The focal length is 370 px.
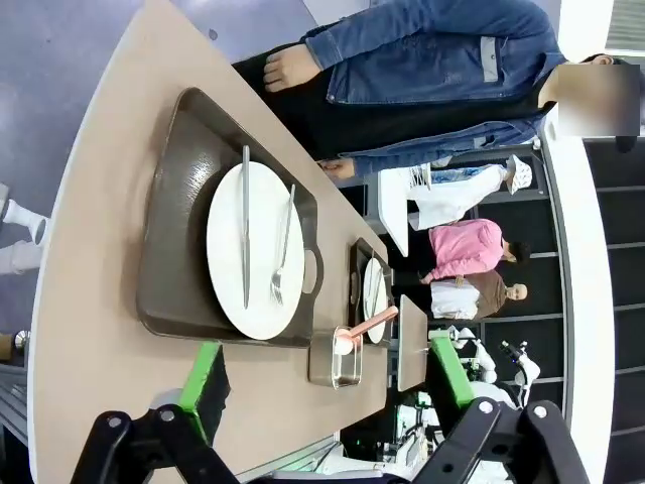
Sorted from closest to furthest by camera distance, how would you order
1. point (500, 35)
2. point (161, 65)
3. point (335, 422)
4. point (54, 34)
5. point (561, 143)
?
point (161, 65)
point (500, 35)
point (335, 422)
point (54, 34)
point (561, 143)

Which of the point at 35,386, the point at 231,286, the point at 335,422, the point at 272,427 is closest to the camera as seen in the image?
the point at 35,386

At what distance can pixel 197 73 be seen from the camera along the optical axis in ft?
1.421

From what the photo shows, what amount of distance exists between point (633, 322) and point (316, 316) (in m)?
4.319

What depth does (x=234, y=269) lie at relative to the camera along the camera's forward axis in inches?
18.80

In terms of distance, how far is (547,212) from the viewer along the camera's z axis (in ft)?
13.398

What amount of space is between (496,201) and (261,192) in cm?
463.9

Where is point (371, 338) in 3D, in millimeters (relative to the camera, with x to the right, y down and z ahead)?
(140, 257, 1009)

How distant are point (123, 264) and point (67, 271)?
66mm

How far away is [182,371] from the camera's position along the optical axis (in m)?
0.384

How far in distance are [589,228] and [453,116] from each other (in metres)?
4.137

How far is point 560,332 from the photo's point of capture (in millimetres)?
3622

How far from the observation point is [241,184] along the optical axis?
1.633ft

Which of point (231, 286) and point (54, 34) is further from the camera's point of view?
point (54, 34)

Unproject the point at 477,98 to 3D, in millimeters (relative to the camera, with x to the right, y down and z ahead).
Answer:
(330, -317, 686)

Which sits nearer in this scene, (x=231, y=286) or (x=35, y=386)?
(x=35, y=386)

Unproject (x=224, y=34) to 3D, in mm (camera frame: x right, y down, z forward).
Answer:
(-526, -1147, 1697)

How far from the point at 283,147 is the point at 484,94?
436 mm

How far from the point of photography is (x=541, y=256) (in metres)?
3.992

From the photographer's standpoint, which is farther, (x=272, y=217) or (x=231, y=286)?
(x=272, y=217)

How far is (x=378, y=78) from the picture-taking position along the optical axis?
71.7 cm

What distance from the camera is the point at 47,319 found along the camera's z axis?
0.788ft

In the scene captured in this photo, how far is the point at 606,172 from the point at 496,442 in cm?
517.4
